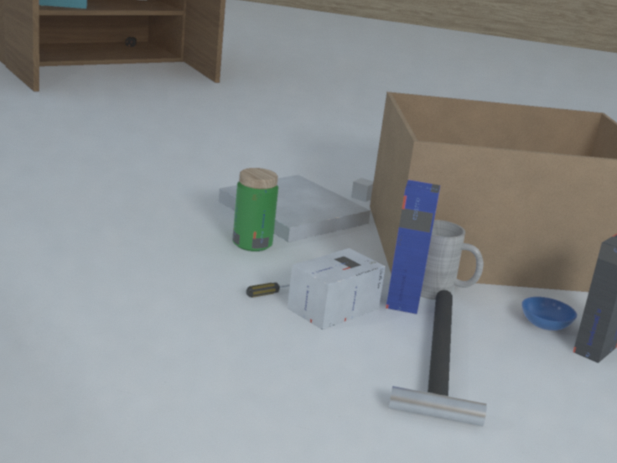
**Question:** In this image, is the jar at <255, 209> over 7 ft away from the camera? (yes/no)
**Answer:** No

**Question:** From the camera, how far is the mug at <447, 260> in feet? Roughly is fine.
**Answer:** 4 ft.

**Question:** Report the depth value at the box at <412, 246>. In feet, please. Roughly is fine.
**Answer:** Estimated at 4 ft.

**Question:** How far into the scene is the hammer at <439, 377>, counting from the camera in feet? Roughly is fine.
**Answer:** Around 3 ft.

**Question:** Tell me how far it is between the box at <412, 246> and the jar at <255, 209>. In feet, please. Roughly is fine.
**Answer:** roughly 1 ft

